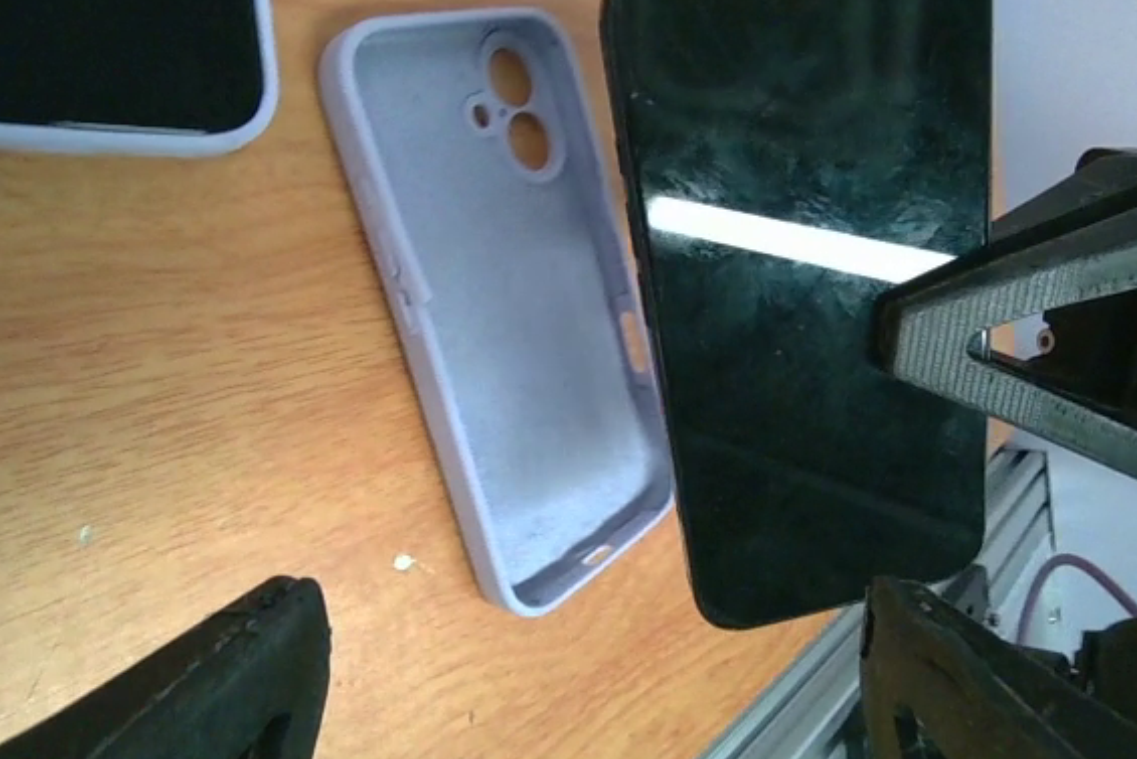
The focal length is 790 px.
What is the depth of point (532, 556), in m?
0.214
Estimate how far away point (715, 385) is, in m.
0.158
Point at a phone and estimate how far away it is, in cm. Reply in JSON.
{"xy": [807, 270], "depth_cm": 15.3}
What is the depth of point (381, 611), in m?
0.181
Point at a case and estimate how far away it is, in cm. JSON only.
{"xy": [496, 290], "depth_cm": 21.0}
